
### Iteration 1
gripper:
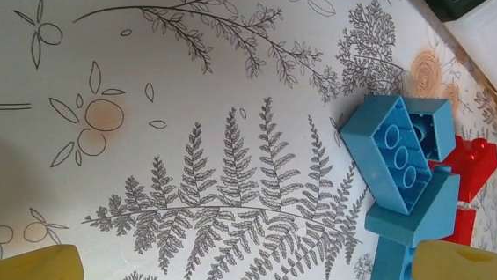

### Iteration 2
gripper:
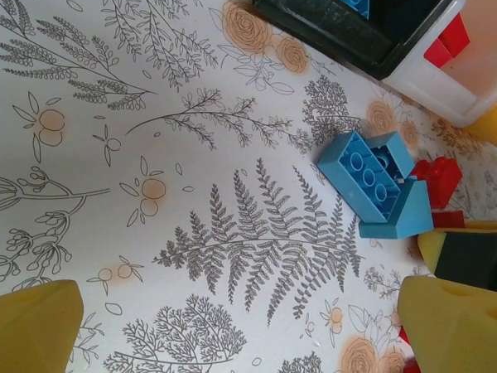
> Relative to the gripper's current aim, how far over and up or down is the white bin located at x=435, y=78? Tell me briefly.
Slide 6.3 in to the right and 1.1 in up.
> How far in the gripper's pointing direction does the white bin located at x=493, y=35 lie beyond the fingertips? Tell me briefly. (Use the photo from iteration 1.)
About 5.3 in along the axis.
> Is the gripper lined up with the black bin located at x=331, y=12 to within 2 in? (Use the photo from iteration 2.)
no
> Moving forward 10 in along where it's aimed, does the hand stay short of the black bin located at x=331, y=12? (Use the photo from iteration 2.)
no
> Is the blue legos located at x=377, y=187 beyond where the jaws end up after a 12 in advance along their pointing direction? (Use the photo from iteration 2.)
no
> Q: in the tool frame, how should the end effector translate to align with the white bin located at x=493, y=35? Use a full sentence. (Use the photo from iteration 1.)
Move 5.7 in to the right and 1.4 in up to align with the white bin located at x=493, y=35.
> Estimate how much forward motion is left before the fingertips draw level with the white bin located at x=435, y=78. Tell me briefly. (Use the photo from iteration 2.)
Around 7.7 in forward.
